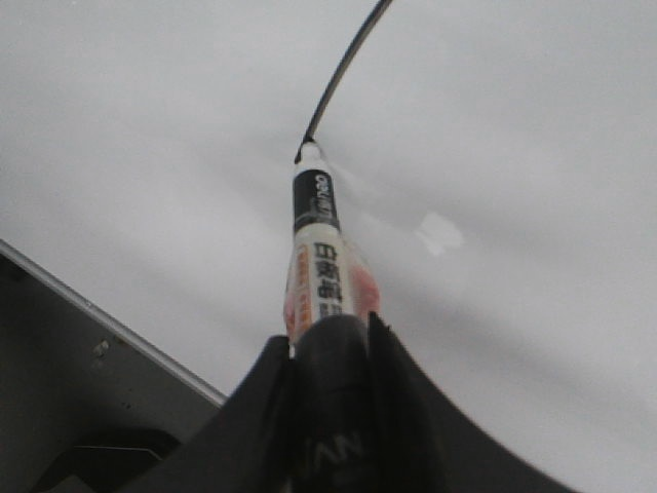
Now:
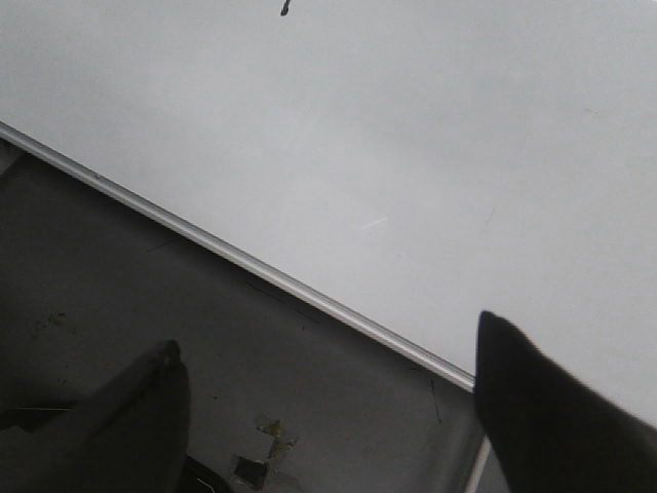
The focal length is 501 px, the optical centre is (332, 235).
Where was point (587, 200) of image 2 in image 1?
out of view
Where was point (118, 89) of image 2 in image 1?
[95, 212]
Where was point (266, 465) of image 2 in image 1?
out of view
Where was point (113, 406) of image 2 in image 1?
on the gripper
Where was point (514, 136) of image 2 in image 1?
out of view
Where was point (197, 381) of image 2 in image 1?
hidden
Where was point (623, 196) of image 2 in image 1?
out of view
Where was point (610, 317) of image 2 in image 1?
out of view
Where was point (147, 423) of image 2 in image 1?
on the gripper
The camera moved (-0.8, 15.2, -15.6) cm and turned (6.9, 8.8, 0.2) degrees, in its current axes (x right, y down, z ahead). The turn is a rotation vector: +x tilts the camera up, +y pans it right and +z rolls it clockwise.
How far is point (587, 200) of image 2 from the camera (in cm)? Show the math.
Match in image 1: out of view, so can't triangulate
Depth ≈ 34.2 cm
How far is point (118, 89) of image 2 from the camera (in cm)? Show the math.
Match in image 1: (95, 212)
Lens distortion: small
Without the rotation = (95, 212) rotated by (-6.9, -8.8, -0.2) degrees = (-8, 274)
Disparity in y = 274 - 89 = 185 px
Pixels from centre = 274 - 235 = 39 px
Depth = (focal length * move down - pixels from centre * move ahead) / disparity = (501 * 15.2 - 39 * (-15.6)) / 185 = (7615.2 - (-608.4)) / 185 = 8223.6 / 185 = 44.5 cm
